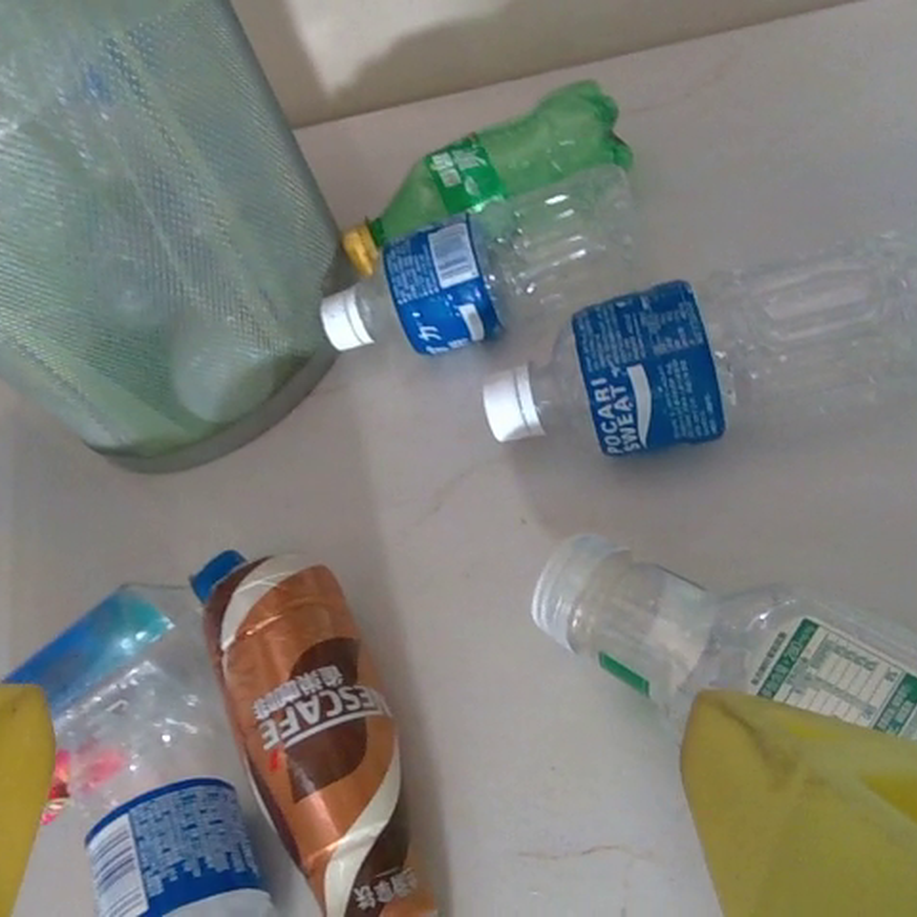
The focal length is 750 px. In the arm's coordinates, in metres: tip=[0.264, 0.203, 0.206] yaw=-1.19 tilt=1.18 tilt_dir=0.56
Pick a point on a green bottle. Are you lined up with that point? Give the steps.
Green bottle: pixel (562, 138)
Spot straight below the gripper: below the picture
Offset right in the picture ~ 0.050 m
Offset up in the picture ~ 0.339 m
Picture right, in the arm's axes = (cos(yaw), sin(yaw)) = (cos(-1.19), sin(-1.19)) = (0.372, -0.928)
Picture up, in the arm's axes = (-sin(yaw), cos(yaw)) = (0.928, 0.372)
Move = offset right * picture right + offset up * picture up = 0.050 * (0.372, -0.928) + 0.339 * (0.928, 0.372) = (0.333, 0.080) m
New position = tip + move = (0.264, 0.203) + (0.333, 0.080) = (0.597, 0.283) m
Distance to move = sqrt(0.333**2 + 0.080**2) = 0.342 m
Lined up (within 0.02 m)? 0.342 >= 0.02, so no
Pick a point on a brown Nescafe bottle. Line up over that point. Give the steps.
Brown Nescafe bottle: pixel (308, 707)
Spot straight below the gripper: below the picture
Offset right in the picture ~ -0.083 m
Offset up in the picture ~ 0.061 m
Picture right, in the arm's axes = (cos(yaw), sin(yaw)) = (cos(-1.19), sin(-1.19)) = (0.372, -0.928)
Picture up, in the arm's axes = (-sin(yaw), cos(yaw)) = (0.928, 0.372)
Move = offset right * picture right + offset up * picture up = -0.083 * (0.372, -0.928) + 0.061 * (0.928, 0.372) = (0.026, 0.100) m
New position = tip + move = (0.264, 0.203) + (0.026, 0.100) = (0.290, 0.303) m
Distance to move = sqrt(0.026**2 + 0.100**2) = 0.103 m
Lined up before the move (within 0.02 m)? 0.103 >= 0.02, so no
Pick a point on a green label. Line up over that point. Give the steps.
Green label: pixel (461, 167)
Spot straight below the gripper: below the picture
Offset right in the picture ~ -0.002 m
Offset up in the picture ~ 0.336 m
Picture right, in the arm's axes = (cos(yaw), sin(yaw)) = (cos(-1.19), sin(-1.19)) = (0.372, -0.928)
Picture up, in the arm's axes = (-sin(yaw), cos(yaw)) = (0.928, 0.372)
Move = offset right * picture right + offset up * picture up = -0.002 * (0.372, -0.928) + 0.336 * (0.928, 0.372) = (0.311, 0.127) m
New position = tip + move = (0.264, 0.203) + (0.311, 0.127) = (0.575, 0.330) m
Distance to move = sqrt(0.311**2 + 0.127**2) = 0.336 m
Lined up before the move (within 0.02 m)? 0.336 >= 0.02, so no
